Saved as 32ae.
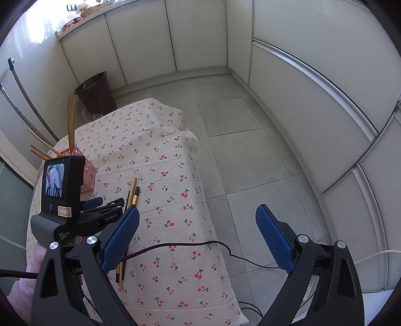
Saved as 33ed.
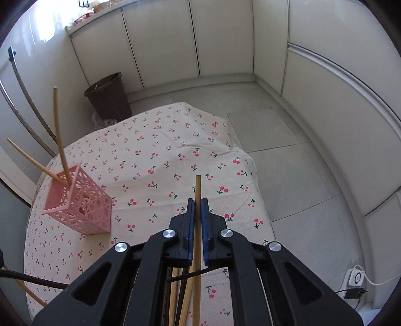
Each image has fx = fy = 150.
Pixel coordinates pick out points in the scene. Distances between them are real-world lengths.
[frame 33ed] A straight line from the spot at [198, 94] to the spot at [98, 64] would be 0.745 metres long.
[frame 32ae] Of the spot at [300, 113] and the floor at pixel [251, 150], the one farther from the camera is the floor at pixel [251, 150].
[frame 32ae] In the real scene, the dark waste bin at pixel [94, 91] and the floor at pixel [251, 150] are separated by 0.968 metres, point to point.
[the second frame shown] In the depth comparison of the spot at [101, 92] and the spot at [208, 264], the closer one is the spot at [208, 264].
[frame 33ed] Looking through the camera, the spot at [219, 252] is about 0.068 metres away.
